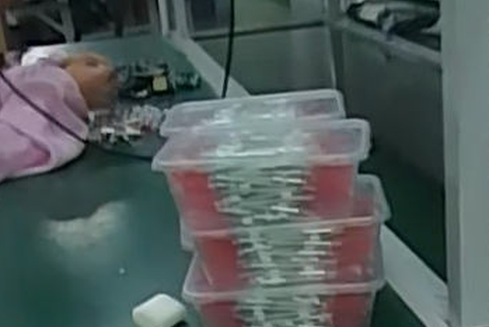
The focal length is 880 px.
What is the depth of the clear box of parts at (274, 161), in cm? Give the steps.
Endpoints: (152, 168), (370, 143)
True span ≈ 18.8 cm
Apparent span = √((370 - 152)² + (168 - 143)²) = 219 px
Depth = focal length · true span / apparent span = 880 · 18.8 / 219 = 75.5 cm
